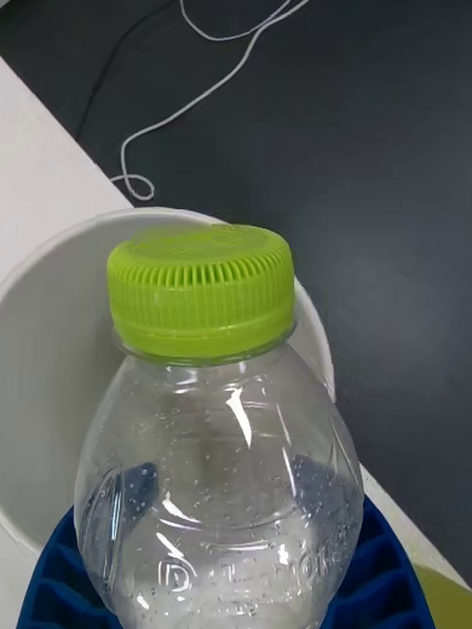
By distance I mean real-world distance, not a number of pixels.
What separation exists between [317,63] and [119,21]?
0.665 m

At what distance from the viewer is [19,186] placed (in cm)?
56.4

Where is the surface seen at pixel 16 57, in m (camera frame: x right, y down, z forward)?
(-0.716, -0.839, 1.547)

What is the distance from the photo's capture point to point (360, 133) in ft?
4.537

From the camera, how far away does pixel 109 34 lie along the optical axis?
154.5cm

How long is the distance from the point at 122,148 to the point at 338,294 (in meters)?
0.771

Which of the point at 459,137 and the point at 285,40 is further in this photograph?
the point at 285,40

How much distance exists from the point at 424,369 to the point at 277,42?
42.34 inches

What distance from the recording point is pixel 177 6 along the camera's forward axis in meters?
1.557

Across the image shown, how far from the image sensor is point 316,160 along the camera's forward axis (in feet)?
4.491

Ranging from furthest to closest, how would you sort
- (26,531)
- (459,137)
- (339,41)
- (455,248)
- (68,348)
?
1. (339,41)
2. (459,137)
3. (455,248)
4. (68,348)
5. (26,531)

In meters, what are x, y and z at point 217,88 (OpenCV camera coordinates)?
(-0.057, -0.684, 1.456)

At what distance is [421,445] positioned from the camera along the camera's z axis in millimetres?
1149

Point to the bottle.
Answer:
(223, 482)

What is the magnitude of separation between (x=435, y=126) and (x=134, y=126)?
0.876 m

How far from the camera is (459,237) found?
50.34 inches

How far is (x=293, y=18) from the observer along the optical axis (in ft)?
4.942

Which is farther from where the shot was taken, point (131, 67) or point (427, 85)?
point (131, 67)
